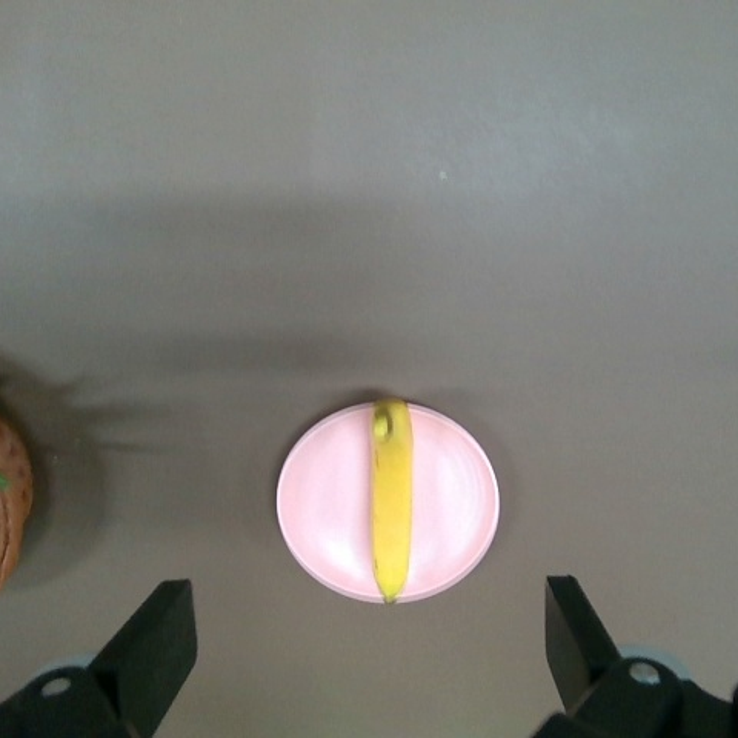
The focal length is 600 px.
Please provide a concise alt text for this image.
A banana lies across a pink plate on a grey surface, with dark gripper fingers at the lower corners and part of a brown object at the left edge.

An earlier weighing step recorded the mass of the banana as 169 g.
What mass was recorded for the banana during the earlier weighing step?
The recorded mass of the banana was 169 g.

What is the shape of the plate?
The plate is round.

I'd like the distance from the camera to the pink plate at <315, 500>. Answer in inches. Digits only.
21.3

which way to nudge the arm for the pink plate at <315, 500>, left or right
left

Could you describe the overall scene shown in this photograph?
The photograph looks down on a plain grey surface where a yellow banana rests on a pink plate. A brown object with a small green mark is partly visible at the left edge, and soft shadows fall across the surface. Two dark gripper fingers extend into view from the lower corners.

